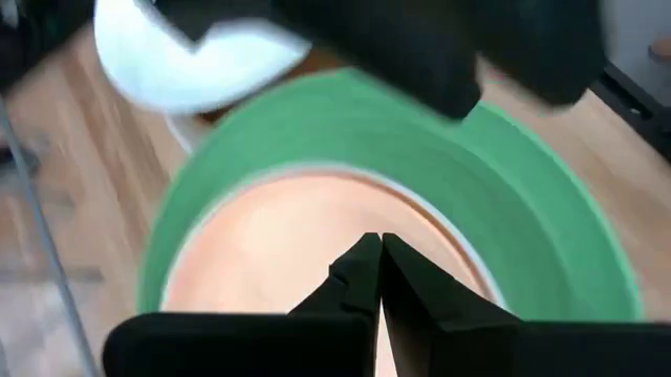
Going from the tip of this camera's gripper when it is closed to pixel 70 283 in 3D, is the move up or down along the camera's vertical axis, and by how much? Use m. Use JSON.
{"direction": "down", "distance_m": 0.064}

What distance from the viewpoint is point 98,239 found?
30.7cm

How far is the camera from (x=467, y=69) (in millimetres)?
88

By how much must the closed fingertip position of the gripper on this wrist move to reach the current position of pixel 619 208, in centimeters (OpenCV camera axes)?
(15.5, -0.9, 8.8)

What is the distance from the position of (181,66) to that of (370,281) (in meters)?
0.28

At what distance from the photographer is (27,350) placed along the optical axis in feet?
0.98

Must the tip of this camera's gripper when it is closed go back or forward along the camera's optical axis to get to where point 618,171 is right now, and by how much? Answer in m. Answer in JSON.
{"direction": "forward", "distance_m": 0.092}

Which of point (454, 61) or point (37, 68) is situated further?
point (37, 68)

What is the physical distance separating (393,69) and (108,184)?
327 millimetres

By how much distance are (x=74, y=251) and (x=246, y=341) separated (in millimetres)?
364

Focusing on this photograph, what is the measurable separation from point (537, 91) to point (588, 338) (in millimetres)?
45

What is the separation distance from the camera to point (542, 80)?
0.06 meters

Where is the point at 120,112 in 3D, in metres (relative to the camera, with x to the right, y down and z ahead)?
(-0.216, -0.079, 0.333)

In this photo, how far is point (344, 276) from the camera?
0.245 ft

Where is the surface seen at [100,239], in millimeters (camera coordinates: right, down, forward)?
(-217, 43, 306)

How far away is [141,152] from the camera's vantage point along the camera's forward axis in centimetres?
31.4

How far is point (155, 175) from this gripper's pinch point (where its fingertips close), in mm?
263

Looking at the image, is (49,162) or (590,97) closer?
(590,97)

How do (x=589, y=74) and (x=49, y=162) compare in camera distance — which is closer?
(x=589, y=74)

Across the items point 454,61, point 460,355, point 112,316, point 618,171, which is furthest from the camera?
point 112,316

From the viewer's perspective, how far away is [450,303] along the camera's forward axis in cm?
6.4

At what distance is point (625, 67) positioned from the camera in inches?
8.30

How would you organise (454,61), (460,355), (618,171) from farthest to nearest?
(618,171) → (454,61) → (460,355)

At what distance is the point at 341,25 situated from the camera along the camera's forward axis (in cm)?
8.6

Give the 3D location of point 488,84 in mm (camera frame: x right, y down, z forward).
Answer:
(104, -75, 236)

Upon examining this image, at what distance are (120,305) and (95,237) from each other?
7.1 centimetres

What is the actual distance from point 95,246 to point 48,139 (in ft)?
0.47
